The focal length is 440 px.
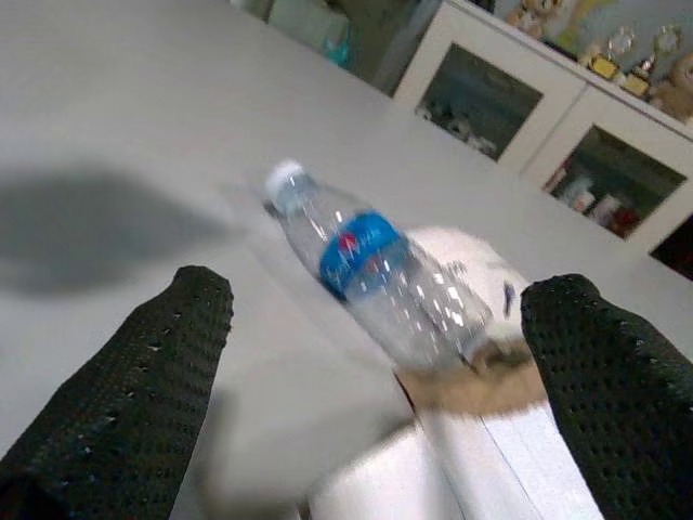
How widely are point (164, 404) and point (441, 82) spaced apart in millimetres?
1044

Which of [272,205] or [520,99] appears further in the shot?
[520,99]

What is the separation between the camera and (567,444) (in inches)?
3.28

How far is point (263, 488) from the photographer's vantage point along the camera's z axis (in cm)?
14.8

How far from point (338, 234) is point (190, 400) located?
15.8 cm

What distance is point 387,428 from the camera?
192 mm

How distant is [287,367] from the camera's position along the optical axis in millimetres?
193

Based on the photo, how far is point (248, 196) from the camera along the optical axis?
0.931 feet

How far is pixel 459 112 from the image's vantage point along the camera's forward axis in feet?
3.318

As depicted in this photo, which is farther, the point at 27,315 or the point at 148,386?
the point at 27,315

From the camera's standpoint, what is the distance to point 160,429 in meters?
0.067

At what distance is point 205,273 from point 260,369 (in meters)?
0.104

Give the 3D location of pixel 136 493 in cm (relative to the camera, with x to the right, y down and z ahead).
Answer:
(-2.9, 3.4, 6.2)

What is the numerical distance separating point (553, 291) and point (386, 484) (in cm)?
9.5

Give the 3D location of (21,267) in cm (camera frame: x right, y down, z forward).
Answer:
(-12.6, 0.5, 17.0)

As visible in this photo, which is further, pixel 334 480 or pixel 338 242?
pixel 338 242

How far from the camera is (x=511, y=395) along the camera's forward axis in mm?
206

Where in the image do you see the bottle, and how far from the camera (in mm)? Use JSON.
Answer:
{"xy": [374, 265], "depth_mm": 227}
